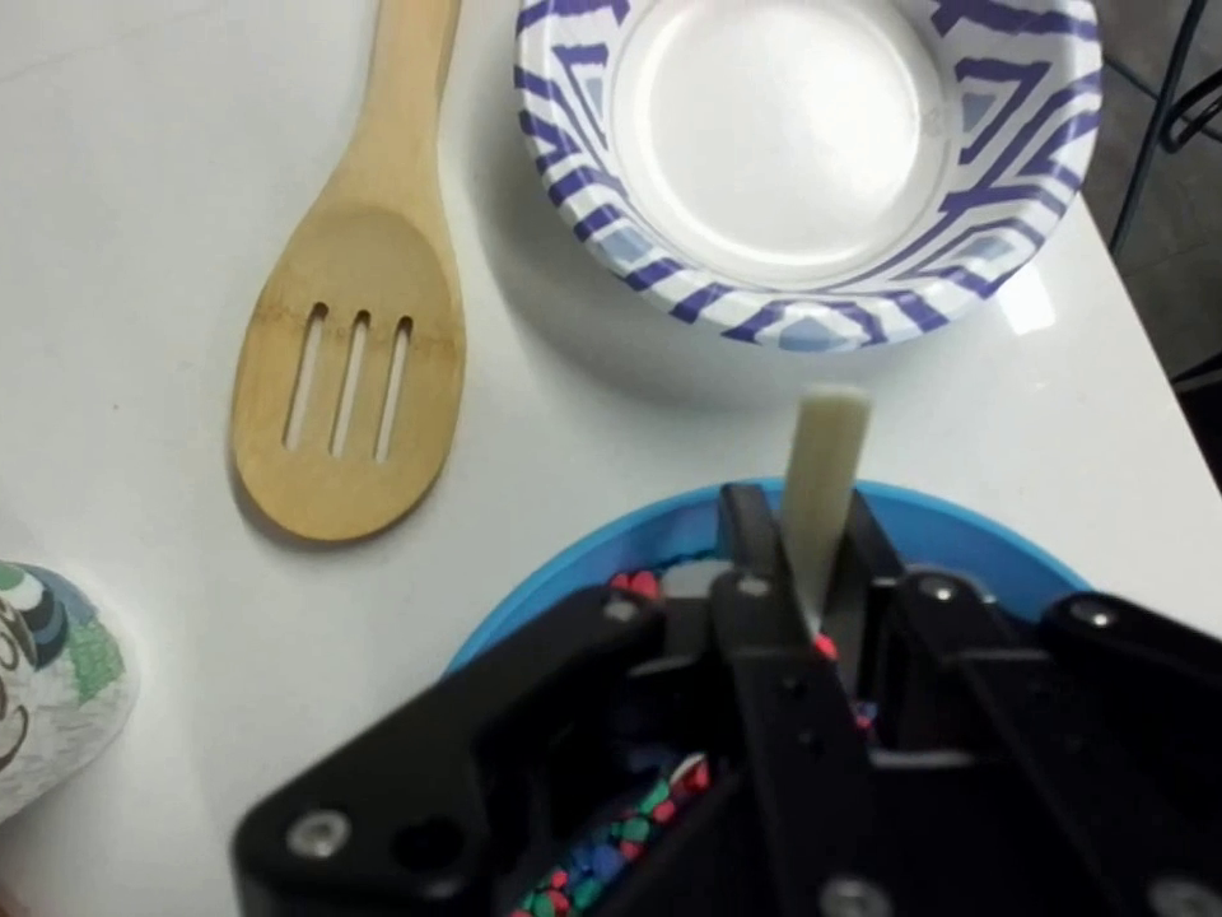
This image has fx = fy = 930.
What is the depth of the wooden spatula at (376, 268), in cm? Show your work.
Actual size ≈ 4.9 cm
Edge pixels: (281, 255), (457, 280)
Size in the image = √((457 - 281)² + (280 - 255)²) = 178 px
Depth = focal length · actual size / size in the image = 930 · 4.9 / 178 = 25.6 cm
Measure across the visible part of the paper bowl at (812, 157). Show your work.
Actual size ≈ 13.6 cm
Edge pixels: (541, 176), (1082, 176)
Size in the image = 1082 - 541 = 541 px
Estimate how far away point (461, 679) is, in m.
0.106
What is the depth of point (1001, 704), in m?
0.095
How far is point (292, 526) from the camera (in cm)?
24.7
